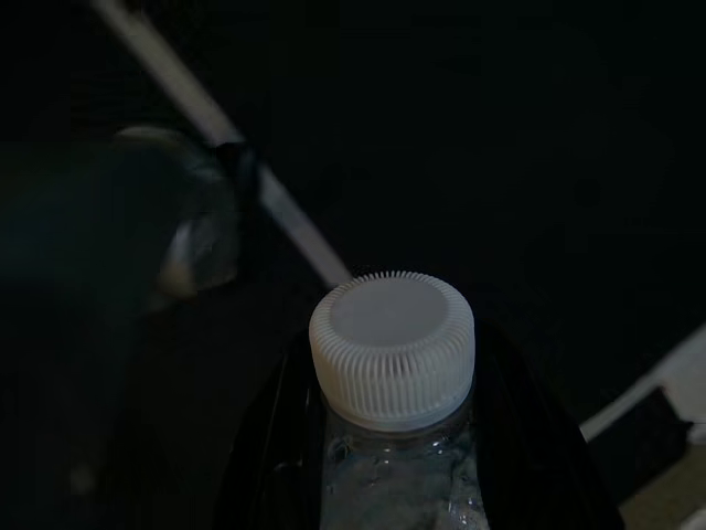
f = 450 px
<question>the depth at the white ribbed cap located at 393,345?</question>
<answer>0.071 metres</answer>
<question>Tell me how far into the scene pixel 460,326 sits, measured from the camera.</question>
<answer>0.075 metres</answer>
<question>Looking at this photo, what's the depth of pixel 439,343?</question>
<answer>0.071 metres</answer>
